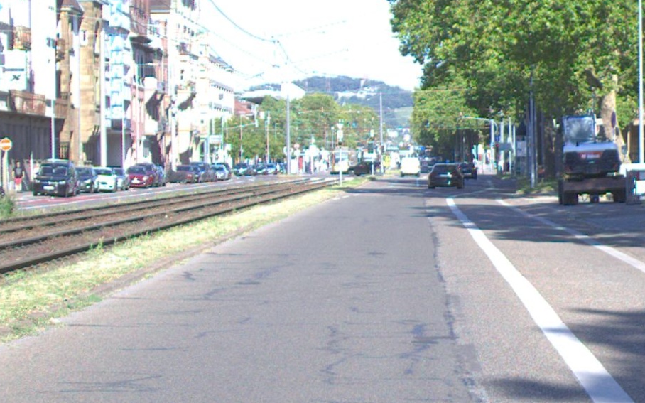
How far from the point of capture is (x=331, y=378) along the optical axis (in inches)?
671

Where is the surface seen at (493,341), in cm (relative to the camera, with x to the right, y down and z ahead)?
(142, 116, 2022)

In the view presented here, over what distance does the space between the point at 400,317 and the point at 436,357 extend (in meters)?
4.56

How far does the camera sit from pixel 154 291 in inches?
1067

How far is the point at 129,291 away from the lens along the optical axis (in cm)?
2650

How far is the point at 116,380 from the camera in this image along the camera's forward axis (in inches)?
662

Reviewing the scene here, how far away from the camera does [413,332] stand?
69.5 feet

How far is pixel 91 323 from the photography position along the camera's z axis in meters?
22.2

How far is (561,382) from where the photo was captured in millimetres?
16718

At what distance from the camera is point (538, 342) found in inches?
789

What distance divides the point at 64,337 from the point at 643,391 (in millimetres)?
5902

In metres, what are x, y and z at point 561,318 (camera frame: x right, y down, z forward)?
(2.29, 1.11, 23.24)

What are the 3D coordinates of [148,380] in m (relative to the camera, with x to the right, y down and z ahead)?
(-1.20, 1.23, 16.87)

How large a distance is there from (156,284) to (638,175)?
1992 inches

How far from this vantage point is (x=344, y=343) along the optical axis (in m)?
19.9
